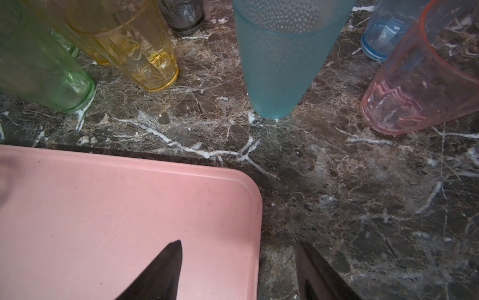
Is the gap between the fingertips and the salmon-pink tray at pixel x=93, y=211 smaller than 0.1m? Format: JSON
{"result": false}
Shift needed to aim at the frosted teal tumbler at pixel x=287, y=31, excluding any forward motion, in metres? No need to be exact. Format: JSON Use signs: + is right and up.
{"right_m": 0.03, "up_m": 0.10}
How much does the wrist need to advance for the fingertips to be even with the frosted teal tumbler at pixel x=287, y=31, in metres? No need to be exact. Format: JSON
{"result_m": 0.06}
